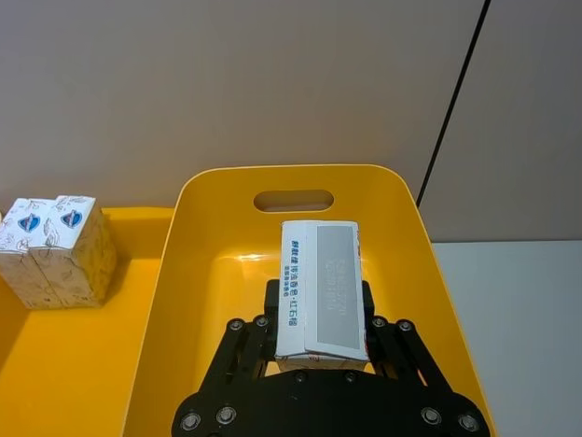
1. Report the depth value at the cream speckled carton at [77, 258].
31.0 cm
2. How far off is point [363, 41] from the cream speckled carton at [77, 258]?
28.7 cm
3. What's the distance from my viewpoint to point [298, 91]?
29.1 cm
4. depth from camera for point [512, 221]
40.6 cm
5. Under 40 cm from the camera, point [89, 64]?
Yes
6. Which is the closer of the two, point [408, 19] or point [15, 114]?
Point [408, 19]
